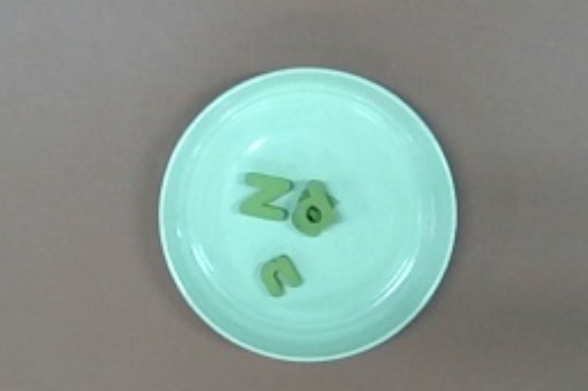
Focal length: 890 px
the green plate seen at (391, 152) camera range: 61.1 centimetres
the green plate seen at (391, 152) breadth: 20.1 centimetres
